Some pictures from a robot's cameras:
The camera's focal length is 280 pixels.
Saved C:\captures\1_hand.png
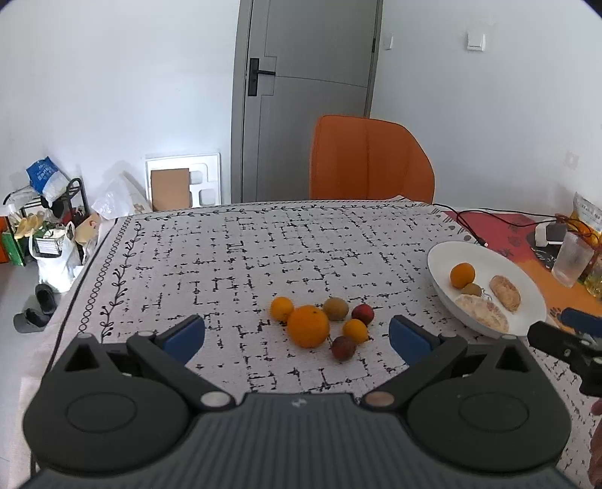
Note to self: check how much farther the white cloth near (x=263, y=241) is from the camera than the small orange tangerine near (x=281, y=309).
Approx. 5.5 inches

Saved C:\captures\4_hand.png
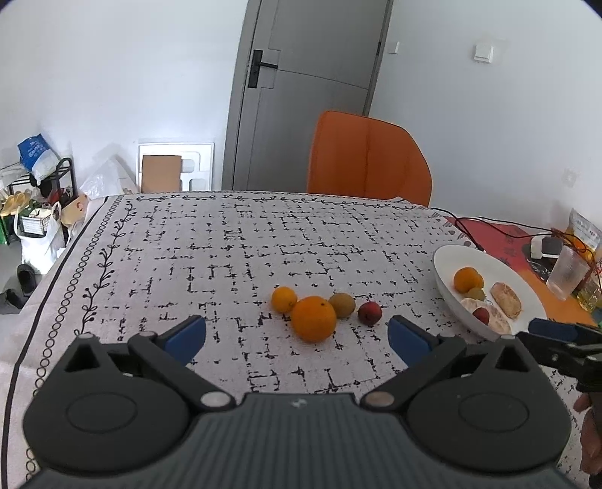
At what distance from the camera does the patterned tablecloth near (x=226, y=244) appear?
Approx. 13.8 inches

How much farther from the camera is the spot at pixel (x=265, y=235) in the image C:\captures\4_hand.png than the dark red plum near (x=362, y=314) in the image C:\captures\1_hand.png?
3.7 inches

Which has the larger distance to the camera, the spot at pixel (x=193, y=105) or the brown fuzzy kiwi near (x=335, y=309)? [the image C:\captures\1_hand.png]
The spot at pixel (x=193, y=105)

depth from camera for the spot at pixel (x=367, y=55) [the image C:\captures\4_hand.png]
Approx. 56.7 inches

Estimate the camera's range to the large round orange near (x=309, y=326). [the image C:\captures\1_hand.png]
Approx. 10.1 inches

